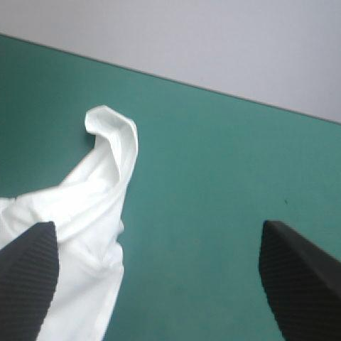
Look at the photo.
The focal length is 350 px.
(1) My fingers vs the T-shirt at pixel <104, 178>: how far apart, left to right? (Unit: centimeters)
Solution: Maybe 4.7 cm to the left.
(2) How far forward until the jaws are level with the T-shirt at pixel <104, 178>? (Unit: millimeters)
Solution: 196 mm ahead.
